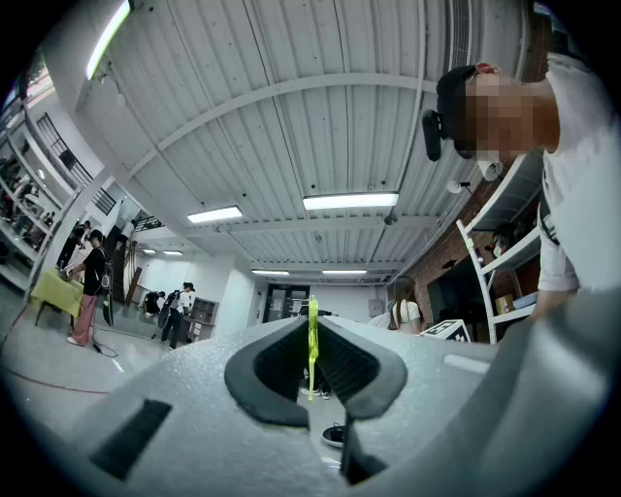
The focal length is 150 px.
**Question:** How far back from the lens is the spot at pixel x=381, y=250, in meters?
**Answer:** about 3.834 m

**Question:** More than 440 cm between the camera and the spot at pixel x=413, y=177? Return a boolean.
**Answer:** false

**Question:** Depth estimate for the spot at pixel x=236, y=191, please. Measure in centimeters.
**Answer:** about 224.3 cm

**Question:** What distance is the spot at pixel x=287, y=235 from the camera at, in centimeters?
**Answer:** about 339.4 cm

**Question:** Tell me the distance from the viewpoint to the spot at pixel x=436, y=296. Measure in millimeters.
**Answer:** about 2028 mm

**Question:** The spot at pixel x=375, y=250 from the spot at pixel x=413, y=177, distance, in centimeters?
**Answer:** about 234.4 cm

